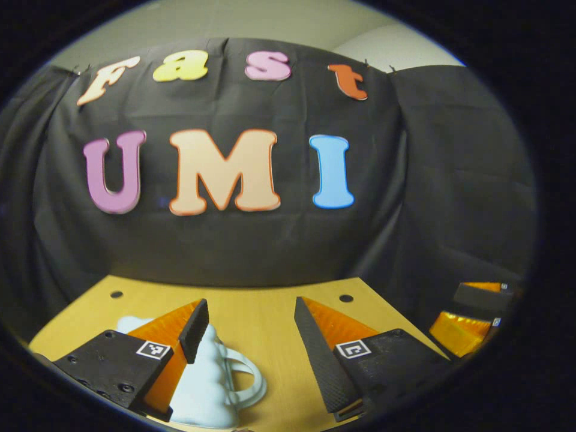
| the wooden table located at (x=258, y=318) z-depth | 44.1 cm. |
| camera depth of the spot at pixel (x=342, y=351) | 6.0 cm. |
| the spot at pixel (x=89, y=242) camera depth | 41.3 cm. |
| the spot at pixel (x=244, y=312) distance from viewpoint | 46.1 cm. |
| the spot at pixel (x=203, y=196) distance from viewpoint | 50.0 cm. |
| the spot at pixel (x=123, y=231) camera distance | 44.7 cm. |
